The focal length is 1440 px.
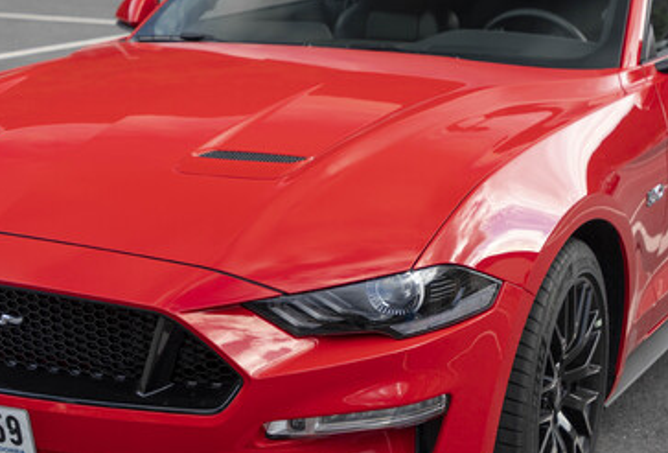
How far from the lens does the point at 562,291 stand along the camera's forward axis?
3300 millimetres

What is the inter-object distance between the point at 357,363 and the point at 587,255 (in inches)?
33.8

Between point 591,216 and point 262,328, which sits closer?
point 262,328

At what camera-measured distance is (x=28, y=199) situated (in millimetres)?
3159

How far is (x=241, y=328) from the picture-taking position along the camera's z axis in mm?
2836

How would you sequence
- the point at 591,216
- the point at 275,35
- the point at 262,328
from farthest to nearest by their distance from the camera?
the point at 275,35
the point at 591,216
the point at 262,328

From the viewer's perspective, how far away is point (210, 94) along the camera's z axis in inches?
150

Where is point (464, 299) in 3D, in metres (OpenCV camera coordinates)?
(0.27, 0.15, 3.01)

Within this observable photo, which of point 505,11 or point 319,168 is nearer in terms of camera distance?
point 319,168

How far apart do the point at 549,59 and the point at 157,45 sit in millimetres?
1300

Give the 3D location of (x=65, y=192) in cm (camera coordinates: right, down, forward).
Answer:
(-60, -8, 318)

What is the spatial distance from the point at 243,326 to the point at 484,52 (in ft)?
5.84

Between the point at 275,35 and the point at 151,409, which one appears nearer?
the point at 151,409

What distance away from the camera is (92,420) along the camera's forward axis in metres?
2.87

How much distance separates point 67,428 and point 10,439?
16 cm

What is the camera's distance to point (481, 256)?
3.05m

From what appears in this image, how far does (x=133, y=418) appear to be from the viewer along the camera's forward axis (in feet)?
9.36

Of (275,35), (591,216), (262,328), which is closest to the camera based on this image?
(262,328)

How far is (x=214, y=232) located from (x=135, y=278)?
0.20 meters

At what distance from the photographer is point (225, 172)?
10.6ft

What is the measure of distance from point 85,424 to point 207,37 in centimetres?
207

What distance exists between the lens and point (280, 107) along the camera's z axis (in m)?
3.67

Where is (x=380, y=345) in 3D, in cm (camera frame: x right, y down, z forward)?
(9, 24, 288)
